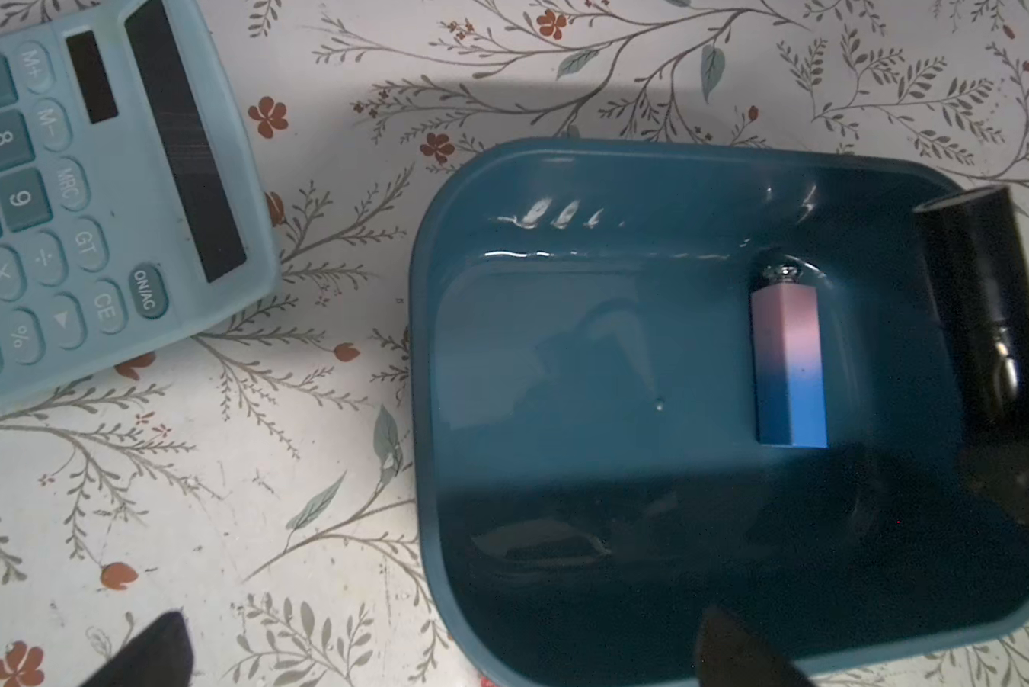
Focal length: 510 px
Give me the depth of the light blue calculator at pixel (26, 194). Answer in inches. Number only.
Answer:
6.9
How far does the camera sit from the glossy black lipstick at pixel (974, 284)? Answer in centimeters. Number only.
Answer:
14.1
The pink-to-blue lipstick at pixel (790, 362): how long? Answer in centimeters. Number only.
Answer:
7.8
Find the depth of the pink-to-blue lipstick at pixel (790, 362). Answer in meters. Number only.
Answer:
0.223
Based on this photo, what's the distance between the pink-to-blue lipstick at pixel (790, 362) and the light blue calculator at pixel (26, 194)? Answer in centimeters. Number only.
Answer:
30.4
